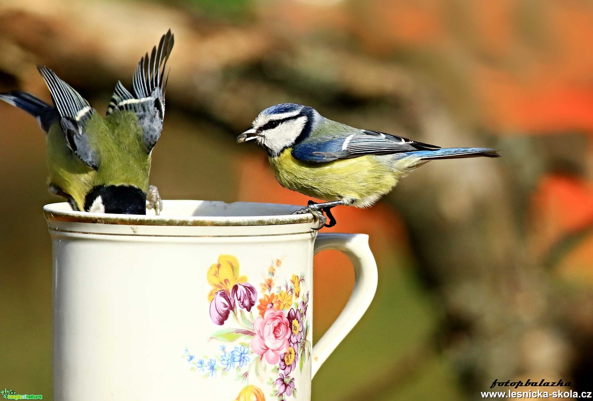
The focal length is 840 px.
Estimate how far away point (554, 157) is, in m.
0.548
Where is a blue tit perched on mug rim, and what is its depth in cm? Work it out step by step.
Location: (340, 156)
Edge pixels: (238, 142), (498, 156)
Apparent size = √((498 − 238)² + (156 − 142)²) = 260 px
True size ≈ 12.9 cm
Depth = focal length × true size ÷ apparent size = 840 × 12.9 ÷ 260 = 41.7 cm
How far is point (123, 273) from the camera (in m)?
0.288
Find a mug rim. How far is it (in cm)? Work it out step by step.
Location: (176, 221)
Edge pixels: (46, 216), (314, 218)
Apparent size = √((314 − 46)² + (218 − 216)²) = 268 px
True size ≈ 9.2 cm
Depth = focal length × true size ÷ apparent size = 840 × 9.2 ÷ 268 = 28.8 cm
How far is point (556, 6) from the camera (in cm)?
53.7
